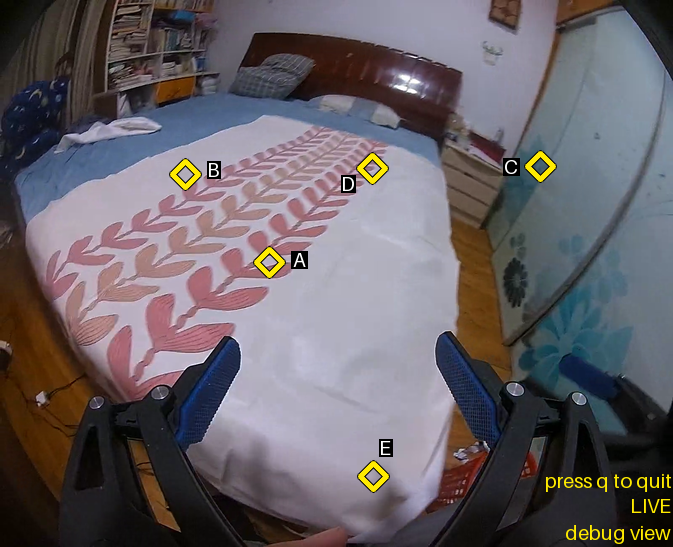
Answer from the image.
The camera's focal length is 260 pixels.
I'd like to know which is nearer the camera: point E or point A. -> point E
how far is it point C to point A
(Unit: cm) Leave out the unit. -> 168.0
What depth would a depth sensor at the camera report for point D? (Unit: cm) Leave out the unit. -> 76.8
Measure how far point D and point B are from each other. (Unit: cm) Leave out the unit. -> 55.1
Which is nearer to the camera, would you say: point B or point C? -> point B
